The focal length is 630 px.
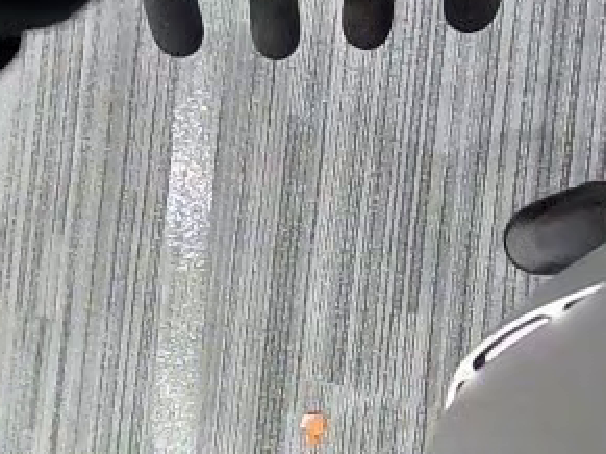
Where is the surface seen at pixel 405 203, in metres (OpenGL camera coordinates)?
(0.093, 0.023, -0.591)

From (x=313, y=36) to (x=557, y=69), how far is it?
0.719 ft

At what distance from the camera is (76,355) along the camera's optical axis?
69.9 cm

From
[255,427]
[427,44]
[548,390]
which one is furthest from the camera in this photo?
[255,427]

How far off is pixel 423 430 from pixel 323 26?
1.260 ft

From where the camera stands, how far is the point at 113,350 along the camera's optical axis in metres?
0.686

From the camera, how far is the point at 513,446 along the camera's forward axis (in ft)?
0.405

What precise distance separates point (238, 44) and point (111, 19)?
156mm

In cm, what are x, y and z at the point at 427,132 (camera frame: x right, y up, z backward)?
(11.4, 8.8, -58.0)

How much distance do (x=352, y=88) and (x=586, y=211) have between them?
227mm

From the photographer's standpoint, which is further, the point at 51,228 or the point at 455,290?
the point at 51,228

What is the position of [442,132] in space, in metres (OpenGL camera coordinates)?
(0.126, 0.087, -0.577)

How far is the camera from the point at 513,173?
1.853ft

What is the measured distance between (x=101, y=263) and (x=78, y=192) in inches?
3.25

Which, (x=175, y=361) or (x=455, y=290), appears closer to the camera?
(x=455, y=290)

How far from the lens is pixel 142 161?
0.658 meters

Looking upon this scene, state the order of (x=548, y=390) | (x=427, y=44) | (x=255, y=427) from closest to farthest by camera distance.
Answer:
(x=548, y=390) → (x=427, y=44) → (x=255, y=427)

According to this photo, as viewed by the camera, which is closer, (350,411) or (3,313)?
(350,411)

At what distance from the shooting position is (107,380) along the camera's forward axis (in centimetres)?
69.2

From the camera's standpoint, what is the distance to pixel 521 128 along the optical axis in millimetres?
560

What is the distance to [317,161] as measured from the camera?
60.9 centimetres

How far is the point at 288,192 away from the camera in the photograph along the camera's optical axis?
62.0 centimetres

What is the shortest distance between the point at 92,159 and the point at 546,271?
1.520 ft
